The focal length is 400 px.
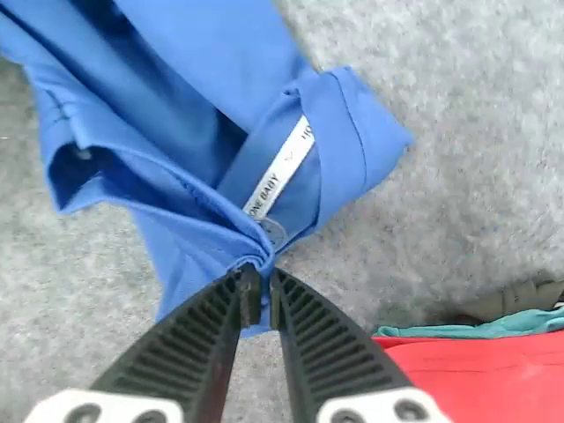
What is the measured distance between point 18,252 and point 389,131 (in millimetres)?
190

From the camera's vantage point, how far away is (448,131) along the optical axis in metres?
0.229

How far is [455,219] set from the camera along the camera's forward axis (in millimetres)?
239

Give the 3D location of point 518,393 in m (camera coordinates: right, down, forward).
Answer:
(0.116, 0.090, 0.193)

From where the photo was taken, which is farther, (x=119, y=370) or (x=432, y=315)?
(x=432, y=315)

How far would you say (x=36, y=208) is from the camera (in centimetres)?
20.1

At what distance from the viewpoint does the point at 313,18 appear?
0.207 meters

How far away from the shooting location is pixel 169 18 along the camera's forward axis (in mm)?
176

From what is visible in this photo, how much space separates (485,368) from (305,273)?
9.9cm

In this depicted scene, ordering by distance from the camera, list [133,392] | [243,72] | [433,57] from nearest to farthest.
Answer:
[133,392] → [243,72] → [433,57]

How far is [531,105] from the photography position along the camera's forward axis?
234 millimetres

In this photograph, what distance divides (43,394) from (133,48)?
0.188m

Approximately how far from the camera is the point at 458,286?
246 mm

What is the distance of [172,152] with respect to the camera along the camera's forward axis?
0.178m

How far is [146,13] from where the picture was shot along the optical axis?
0.573 feet

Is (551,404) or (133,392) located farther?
(551,404)

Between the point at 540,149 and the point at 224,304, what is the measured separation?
223 mm

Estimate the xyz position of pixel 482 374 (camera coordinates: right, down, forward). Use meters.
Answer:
(0.098, 0.080, 0.193)

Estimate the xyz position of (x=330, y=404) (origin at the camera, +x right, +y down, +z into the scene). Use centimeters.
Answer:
(1.0, 3.7, 7.5)

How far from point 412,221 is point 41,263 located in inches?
7.99

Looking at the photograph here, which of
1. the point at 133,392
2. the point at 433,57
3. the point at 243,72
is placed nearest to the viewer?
the point at 133,392

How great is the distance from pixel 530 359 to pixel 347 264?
9.9 centimetres

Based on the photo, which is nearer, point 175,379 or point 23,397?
point 175,379
